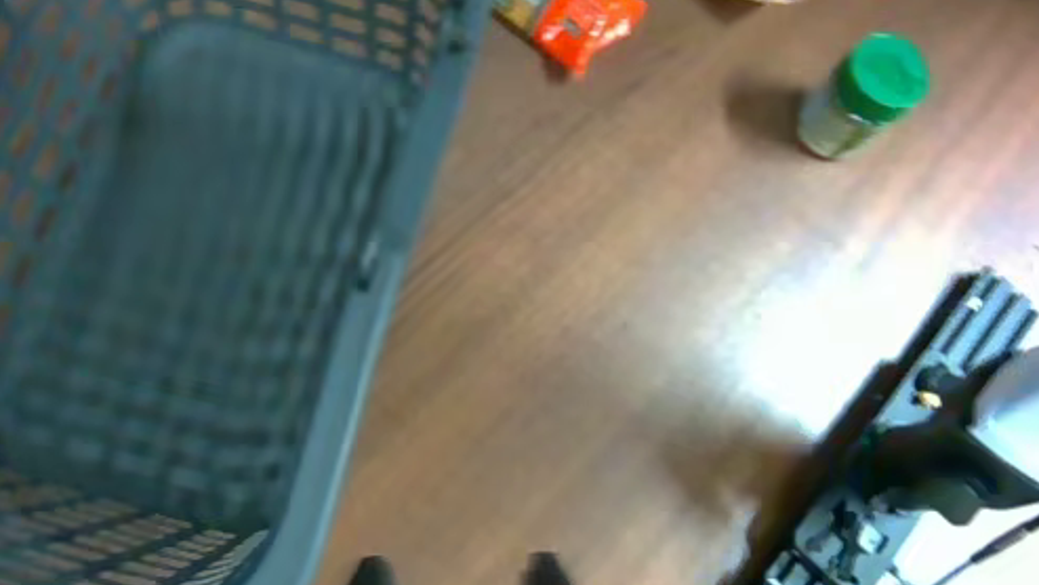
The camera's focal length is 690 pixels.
Input: Is the green-lidded bottle small enough across to fit a 1.4 in opening?
A: No
B: Yes
Output: A
